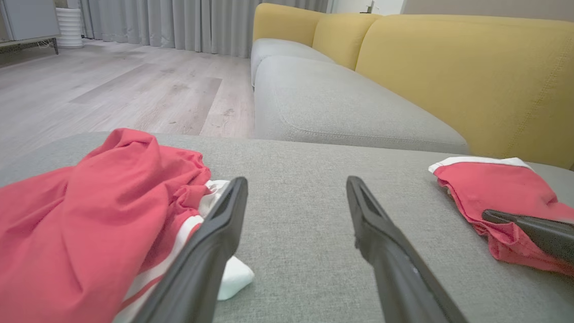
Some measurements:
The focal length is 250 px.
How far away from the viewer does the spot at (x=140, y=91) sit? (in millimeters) approximately 1622 mm
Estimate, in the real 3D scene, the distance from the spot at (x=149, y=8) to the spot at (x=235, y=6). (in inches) approximately 40.2 in
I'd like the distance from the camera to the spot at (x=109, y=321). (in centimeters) approximately 11.1 cm
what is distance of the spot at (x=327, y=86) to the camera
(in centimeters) approximately 82.2 cm
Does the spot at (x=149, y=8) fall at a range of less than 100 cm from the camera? no
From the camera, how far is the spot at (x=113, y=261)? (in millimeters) approximately 125 mm
